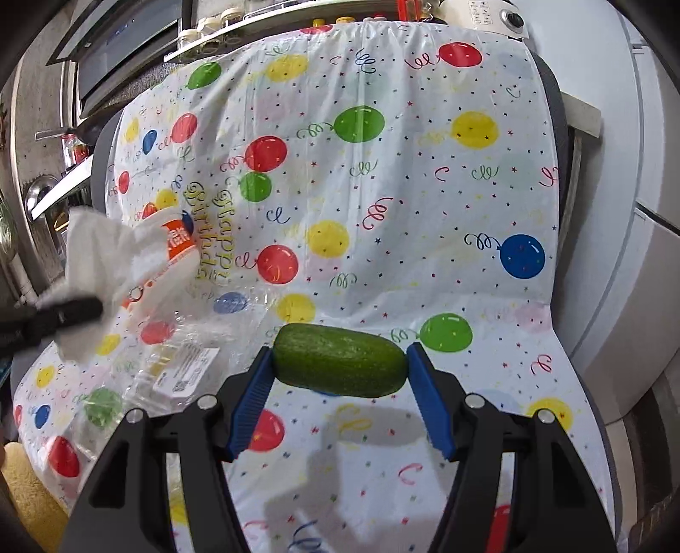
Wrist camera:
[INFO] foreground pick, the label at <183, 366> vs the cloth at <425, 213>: the label
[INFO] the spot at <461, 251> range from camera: 237 mm
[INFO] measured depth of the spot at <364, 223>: 252 mm
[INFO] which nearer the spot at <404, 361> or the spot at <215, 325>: the spot at <404, 361>
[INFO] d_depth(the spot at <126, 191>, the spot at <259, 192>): 42 mm
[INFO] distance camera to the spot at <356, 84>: 218 mm
